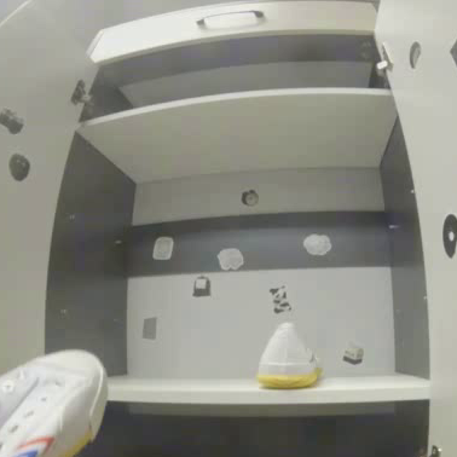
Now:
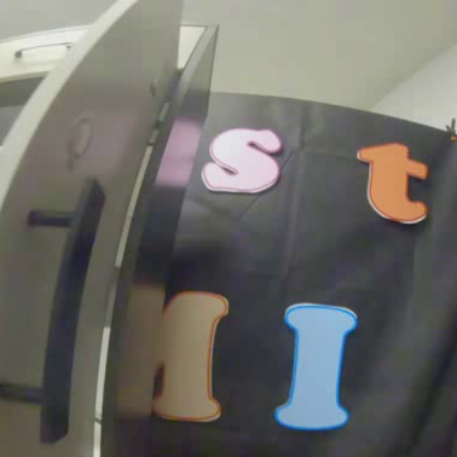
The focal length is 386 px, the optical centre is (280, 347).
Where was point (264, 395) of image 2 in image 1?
out of view
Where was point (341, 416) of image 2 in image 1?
out of view
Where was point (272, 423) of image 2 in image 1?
out of view
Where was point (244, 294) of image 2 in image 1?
hidden
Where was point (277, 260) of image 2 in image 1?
out of view
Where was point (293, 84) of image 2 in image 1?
hidden
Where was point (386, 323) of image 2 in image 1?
out of view
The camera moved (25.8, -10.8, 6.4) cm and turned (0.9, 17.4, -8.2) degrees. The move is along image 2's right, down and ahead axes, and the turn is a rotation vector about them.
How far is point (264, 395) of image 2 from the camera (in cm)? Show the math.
Same point in image 1: out of view, so can't triangulate
Depth ≈ 85.7 cm
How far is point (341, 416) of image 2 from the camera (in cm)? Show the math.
Same point in image 1: out of view, so can't triangulate
Depth ≈ 87.6 cm
